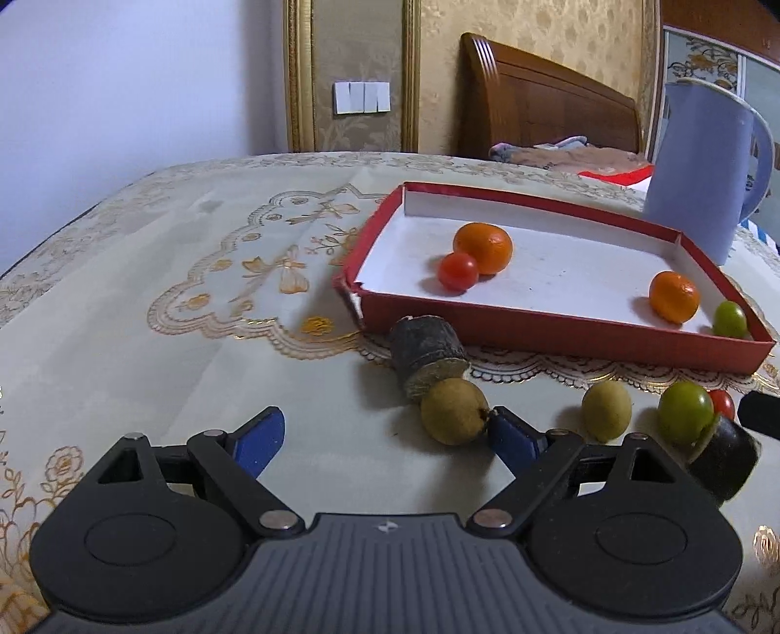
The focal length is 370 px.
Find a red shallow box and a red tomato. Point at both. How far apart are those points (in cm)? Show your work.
Red shallow box: pixel (570, 293), depth ≈ 25.0 cm
Red tomato: pixel (458, 271), depth ≈ 23.5 cm
Difference across the image ≈ 9.1 cm
Depth difference = 25.0 - 23.5 = 1.5 cm
Total distance = √(difference across the image² + depth difference²) = √(9.1² + 1.5²) = 9.2 cm
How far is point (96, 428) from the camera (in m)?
0.15
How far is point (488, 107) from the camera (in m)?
1.03
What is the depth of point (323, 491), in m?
0.14
